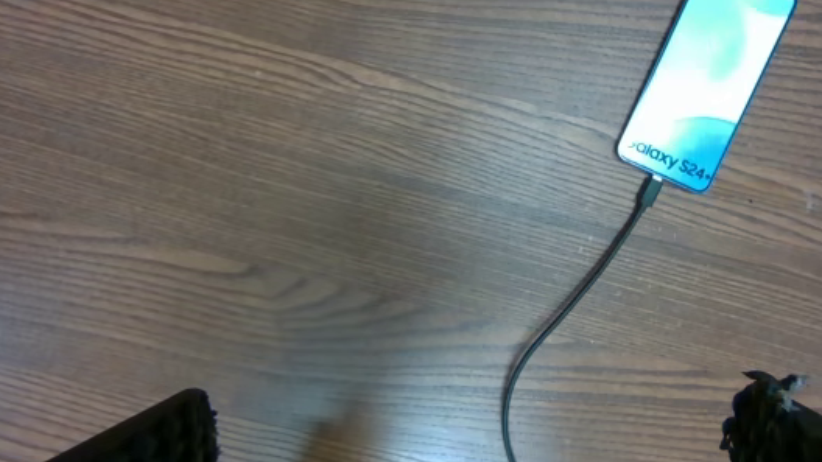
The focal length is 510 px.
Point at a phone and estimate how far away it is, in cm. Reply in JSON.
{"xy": [735, 11], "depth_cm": 35.9}
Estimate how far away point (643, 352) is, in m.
0.393
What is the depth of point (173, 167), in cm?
36.8
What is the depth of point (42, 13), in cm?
35.5
